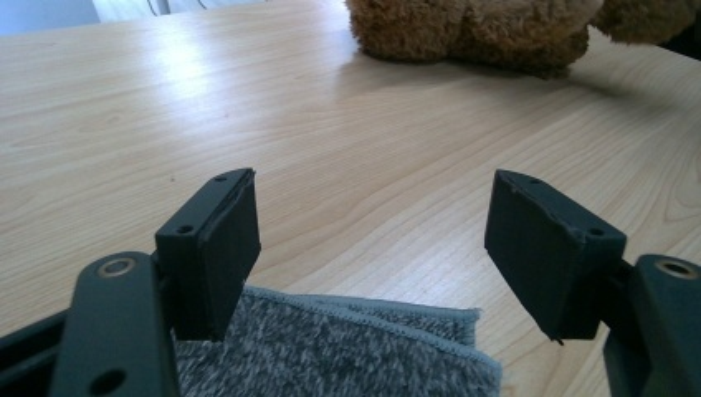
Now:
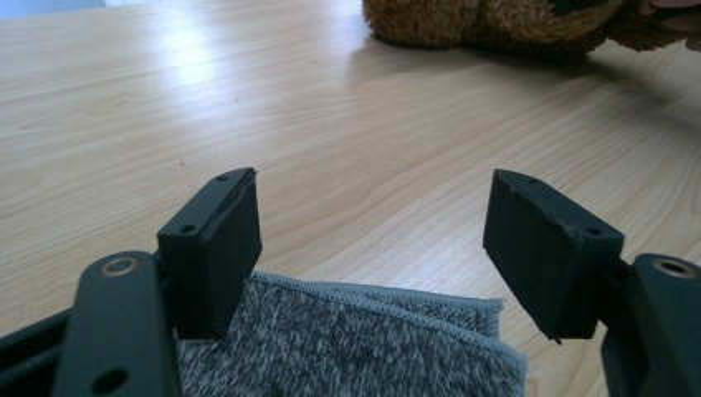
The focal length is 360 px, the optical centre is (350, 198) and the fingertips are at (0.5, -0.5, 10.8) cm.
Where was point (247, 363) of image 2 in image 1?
[233, 375]
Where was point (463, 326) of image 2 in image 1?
[442, 336]
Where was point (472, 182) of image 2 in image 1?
[454, 194]
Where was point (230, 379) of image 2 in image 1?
[217, 391]
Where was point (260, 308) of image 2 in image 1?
[247, 321]
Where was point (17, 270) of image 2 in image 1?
[8, 287]
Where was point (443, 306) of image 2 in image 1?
[423, 317]
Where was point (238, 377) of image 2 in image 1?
[225, 389]
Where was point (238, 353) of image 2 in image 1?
[225, 365]
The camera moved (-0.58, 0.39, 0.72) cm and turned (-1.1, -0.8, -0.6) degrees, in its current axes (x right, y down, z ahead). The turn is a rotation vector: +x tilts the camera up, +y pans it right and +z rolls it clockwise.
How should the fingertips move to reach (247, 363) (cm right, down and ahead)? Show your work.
In image 1: (233, 375)
Lens distortion: small
Corrected for the turn = (233, 375) rotated by (1.1, 0.8, 0.6) degrees = (238, 365)
Disparity in x = 238 - 247 = -9 px, too small to triangulate
Estimated depth ≈ 13.6 cm
Right of the camera = (x - centre x) · depth / focal length = (247 - 350) · 13.6 / 360 = -3.9 cm
Down from the camera = (y - centre y) · depth / focal length = (363 - 198) · 13.6 / 360 = 6.2 cm
From the fingertips = (right, down, depth) - fingertips = (-3.9, 6.2, 13.6) - (0.5, -0.5, 10.8) = (-4.4, 6.7, 2.8) cm
Would the fingertips close on that exact spot? no
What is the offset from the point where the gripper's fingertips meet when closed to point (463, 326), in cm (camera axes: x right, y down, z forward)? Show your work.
In image 1: (442, 336)
Lens distortion: small
Corrected for the turn = (442, 336) rotated by (1.1, 0.8, 0.6) degrees = (445, 330)
Disparity in x = 445 - 463 = -18 px
Pixels from centre = 445 - 350 = 95 px
Depth = (focal length · move right - pixels from centre · move ahead) / disparity = (360 · (-0.58) - 95 · 0.72) / (-18) = (-208.8 - 68.4) / (-18) = -277.2 / (-18) = 15.4 cm
Right of the camera = (x - centre x) · depth / focal length = (463 - 350) · 15.4 / 360 = 4.8 cm
Down from the camera = (y - centre y) · depth / focal length = (326 - 198) · 15.4 / 360 = 5.5 cm
From the fingertips = (right, down, depth) - fingertips = (4.8, 5.5, 15.4) - (0.5, -0.5, 10.8) = (4.3, 6.0, 4.6) cm
Would the fingertips close on that exact spot? no
